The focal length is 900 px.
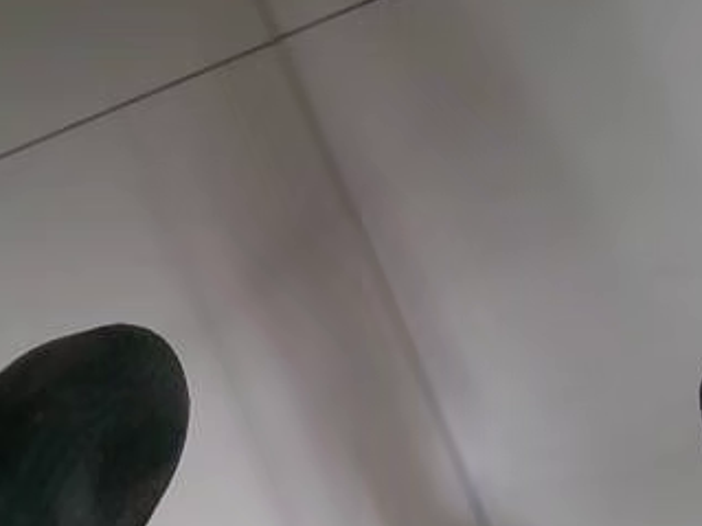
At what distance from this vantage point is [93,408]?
7.8cm

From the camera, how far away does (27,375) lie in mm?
79

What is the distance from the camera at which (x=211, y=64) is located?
2.284 ft

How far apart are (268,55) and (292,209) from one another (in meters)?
0.130

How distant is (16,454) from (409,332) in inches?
22.61

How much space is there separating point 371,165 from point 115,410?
0.596m

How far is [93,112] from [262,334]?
222 mm

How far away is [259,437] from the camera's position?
2.043ft

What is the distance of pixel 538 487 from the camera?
23.98 inches

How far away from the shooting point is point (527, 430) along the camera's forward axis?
0.618m

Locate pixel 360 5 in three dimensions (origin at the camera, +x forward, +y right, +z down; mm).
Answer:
(714, 9, -201)

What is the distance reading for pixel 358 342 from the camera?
0.636m

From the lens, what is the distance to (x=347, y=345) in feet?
2.085

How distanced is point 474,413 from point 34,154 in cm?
39.8

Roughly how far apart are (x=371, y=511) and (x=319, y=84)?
322 millimetres

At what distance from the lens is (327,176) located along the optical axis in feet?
2.194

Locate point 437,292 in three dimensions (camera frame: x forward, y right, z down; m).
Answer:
(0.644, 0.063, 0.022)

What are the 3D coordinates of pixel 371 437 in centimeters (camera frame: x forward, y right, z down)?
(62.0, 1.5, 12.3)
